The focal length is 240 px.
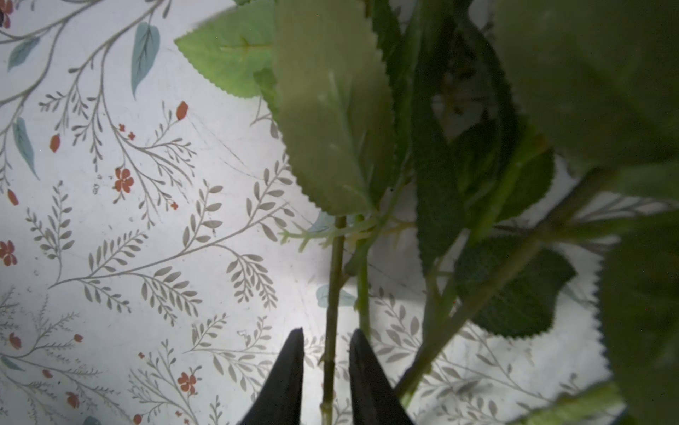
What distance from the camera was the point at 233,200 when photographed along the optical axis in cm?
11.5

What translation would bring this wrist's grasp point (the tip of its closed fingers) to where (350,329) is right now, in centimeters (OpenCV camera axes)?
(1.0, 0.3, 1.8)

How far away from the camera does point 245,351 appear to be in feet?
0.417

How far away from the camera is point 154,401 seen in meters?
0.145

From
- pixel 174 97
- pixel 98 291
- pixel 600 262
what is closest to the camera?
pixel 600 262

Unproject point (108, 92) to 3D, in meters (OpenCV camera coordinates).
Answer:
(-0.111, -0.055, 0.120)

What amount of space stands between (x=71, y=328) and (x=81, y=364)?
2.4 centimetres

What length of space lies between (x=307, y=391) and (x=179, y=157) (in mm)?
128

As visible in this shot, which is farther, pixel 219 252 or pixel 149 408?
pixel 149 408

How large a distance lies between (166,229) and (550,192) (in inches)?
6.84

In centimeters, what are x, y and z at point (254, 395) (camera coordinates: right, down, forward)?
(-4.1, 9.6, 13.0)

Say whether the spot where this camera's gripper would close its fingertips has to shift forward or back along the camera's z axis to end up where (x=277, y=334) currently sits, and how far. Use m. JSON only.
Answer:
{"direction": "forward", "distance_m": 0.027}

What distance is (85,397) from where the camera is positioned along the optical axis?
0.157m

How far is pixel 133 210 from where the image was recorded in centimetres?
12.8

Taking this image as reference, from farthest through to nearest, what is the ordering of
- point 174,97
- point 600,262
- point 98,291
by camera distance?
point 98,291
point 174,97
point 600,262

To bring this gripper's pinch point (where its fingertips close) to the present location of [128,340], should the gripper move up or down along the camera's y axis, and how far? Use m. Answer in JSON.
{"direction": "down", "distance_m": 0.023}

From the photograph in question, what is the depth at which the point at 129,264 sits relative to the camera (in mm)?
133

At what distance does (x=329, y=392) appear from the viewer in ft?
0.370

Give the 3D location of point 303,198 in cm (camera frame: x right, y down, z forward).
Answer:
(-1.2, -0.4, 10.9)

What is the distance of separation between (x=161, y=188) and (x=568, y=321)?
19.1cm

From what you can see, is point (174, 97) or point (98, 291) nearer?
point (174, 97)

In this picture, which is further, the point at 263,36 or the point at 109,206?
the point at 109,206

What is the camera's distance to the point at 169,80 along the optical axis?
0.370ft

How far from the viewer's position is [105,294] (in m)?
0.140

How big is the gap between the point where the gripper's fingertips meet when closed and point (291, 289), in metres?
0.032

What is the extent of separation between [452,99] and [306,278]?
94 mm

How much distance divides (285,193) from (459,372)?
109 millimetres
